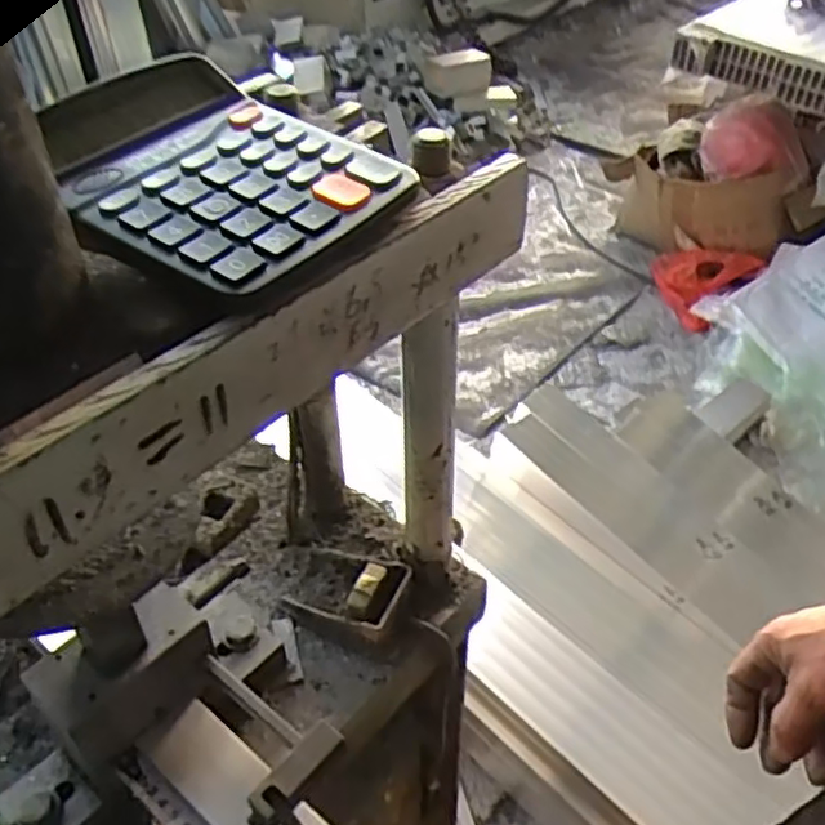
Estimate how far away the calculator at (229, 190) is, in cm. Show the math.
Edge pixels: (39, 110), (418, 187)
True span ≈ 16.3 cm
Apparent span = √((418 - 39)² + (187 - 110)²) = 387 px
Focal length ≈ 840 px
Distance from the camera = focal length · true span / apparent span = 840 · 16.3 / 387 = 35.4 cm
